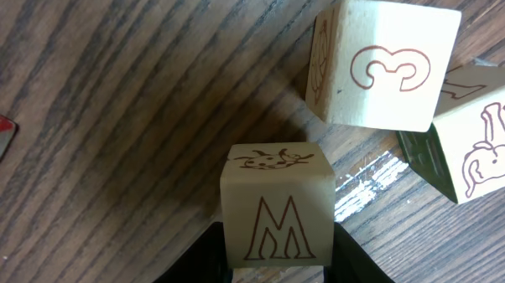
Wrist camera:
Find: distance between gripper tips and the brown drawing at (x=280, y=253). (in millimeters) 19 mm
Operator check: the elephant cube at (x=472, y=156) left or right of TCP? right
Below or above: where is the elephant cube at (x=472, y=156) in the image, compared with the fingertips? above
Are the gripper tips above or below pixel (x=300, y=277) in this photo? above
